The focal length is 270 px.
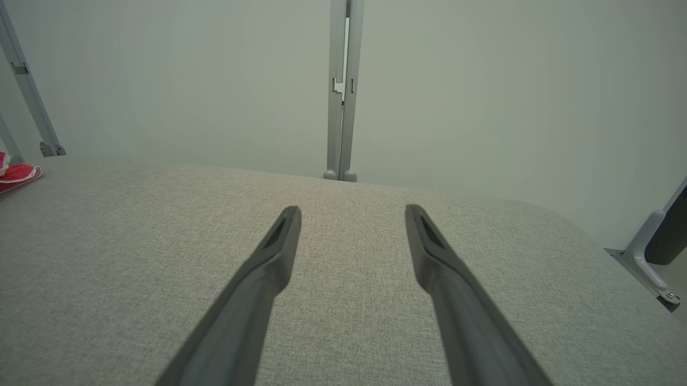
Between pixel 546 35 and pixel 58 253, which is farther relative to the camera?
pixel 546 35

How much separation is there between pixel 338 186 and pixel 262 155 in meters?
0.436

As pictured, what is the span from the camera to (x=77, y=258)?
25.3 cm

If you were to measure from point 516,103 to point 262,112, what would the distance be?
2.121ft

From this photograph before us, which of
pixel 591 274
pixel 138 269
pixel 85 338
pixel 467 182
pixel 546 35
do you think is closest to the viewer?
pixel 85 338

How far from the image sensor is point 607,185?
0.689 metres

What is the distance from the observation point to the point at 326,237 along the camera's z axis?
30.4cm

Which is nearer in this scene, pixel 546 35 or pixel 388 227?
pixel 388 227

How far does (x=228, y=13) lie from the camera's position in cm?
62.1

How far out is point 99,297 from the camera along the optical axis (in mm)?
220

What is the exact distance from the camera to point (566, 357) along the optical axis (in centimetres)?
20.3

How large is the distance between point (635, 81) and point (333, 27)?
0.703 meters

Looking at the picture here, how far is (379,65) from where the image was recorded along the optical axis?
0.640m

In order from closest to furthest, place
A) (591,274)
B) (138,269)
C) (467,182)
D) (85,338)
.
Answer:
1. (85,338)
2. (138,269)
3. (591,274)
4. (467,182)

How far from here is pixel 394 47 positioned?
2.024 ft

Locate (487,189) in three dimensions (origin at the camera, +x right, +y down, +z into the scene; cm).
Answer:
(40.3, -0.8, 74.6)

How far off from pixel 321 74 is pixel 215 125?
34.7cm

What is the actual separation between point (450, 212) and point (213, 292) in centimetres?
31.5

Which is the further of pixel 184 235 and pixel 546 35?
pixel 546 35

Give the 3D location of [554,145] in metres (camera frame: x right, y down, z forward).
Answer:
(0.535, -0.121, 0.664)

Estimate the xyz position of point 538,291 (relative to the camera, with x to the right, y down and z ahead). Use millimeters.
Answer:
(194, 99, 261)

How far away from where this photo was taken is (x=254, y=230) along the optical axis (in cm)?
30.6

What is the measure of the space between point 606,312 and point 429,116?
1.751 feet
